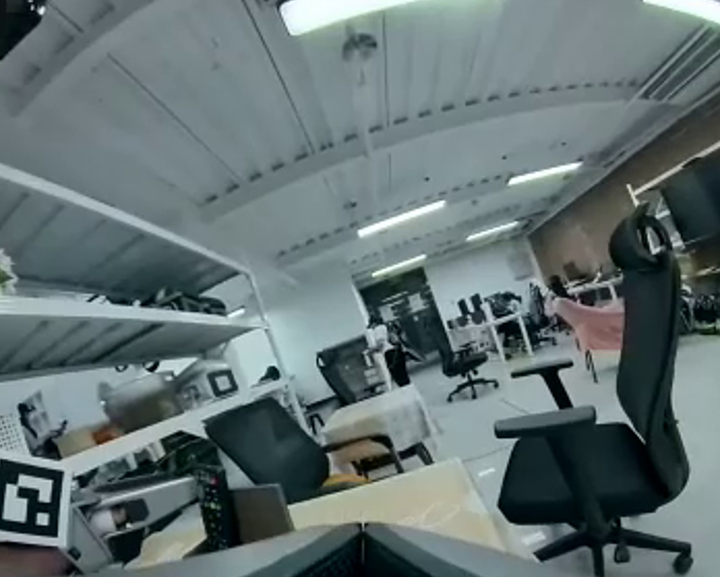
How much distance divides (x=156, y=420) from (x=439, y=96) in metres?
3.236

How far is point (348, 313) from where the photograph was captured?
17.067ft

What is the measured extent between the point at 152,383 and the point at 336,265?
13.710 ft

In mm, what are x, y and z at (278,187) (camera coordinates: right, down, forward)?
(-754, -965, 2956)

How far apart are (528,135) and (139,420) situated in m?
4.709

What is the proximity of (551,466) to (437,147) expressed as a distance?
11.367 feet

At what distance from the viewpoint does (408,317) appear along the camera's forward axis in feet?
16.730

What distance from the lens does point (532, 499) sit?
663mm

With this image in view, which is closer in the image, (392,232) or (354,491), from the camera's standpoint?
(354,491)

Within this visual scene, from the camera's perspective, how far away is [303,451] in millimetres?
1202

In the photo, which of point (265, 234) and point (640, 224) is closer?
point (640, 224)

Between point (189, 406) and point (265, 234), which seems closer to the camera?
point (189, 406)

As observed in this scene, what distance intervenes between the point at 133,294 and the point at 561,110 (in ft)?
14.420

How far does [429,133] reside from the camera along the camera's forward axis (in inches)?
114.41

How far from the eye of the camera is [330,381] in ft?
8.945

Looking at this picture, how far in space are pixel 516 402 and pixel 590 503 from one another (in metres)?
2.450

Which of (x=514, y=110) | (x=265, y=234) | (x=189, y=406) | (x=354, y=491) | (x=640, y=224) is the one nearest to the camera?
(x=354, y=491)

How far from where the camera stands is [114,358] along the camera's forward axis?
1.353m

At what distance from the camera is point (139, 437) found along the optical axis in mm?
755

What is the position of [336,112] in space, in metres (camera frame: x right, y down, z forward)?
(-0.194, -1.467, 2.567)

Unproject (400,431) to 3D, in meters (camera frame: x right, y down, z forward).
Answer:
(0.225, 0.776, 1.585)

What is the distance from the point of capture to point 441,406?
137.91 inches

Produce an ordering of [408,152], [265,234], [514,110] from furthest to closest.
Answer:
1. [265,234]
2. [408,152]
3. [514,110]
